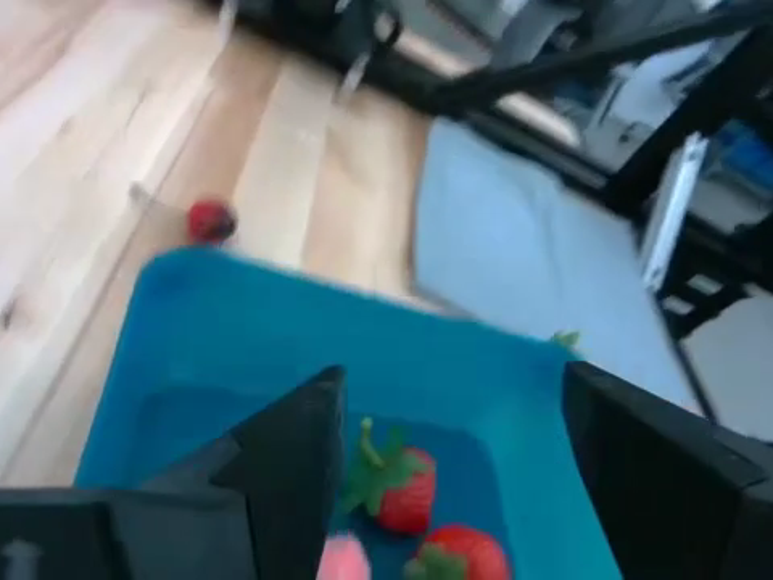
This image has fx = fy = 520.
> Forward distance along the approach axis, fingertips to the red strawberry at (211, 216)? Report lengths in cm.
~15.4 cm
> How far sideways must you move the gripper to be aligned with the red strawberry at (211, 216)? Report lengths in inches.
left by 4.1 in
